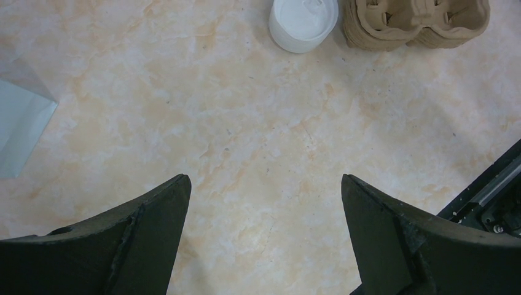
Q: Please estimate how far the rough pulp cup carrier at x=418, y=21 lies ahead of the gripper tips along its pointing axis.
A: approx. 12 inches
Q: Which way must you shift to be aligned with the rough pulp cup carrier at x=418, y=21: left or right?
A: right
